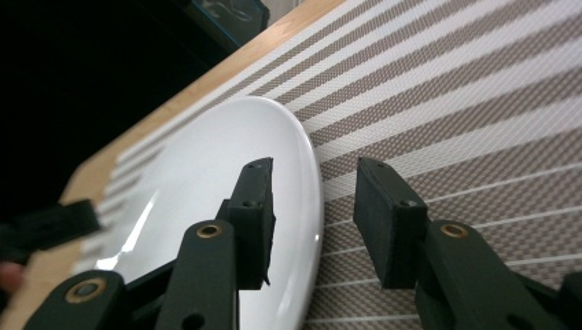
The point at (72,96) has a depth from the camera of 45 in.
The Euclidean distance from the point at (298,132) to the point at (349,18) measures 4 in.
The depth of the point at (298,132) is 6 in.
The 3D distance between the point at (416,35) and the point at (448,149) comes to 3 in.
From the look of it, the point at (448,149) is 5 in from the camera.
From the lens, the point at (416,35) is about 6 in away.
Measured from the camera, the point at (126,121) is 50 in away.
Seen from the camera, the point at (198,136) lies at a depth of 9 in.
